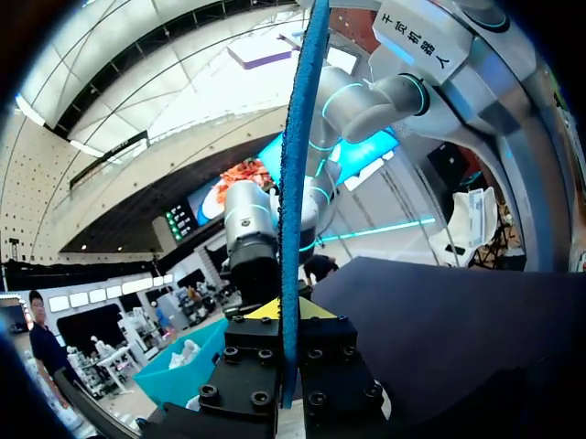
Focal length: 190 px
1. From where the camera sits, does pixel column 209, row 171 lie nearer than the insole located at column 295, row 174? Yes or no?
no
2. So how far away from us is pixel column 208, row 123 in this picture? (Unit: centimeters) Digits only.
515.6
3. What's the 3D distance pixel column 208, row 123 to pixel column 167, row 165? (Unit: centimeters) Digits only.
182.6
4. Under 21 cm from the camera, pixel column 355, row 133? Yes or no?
no
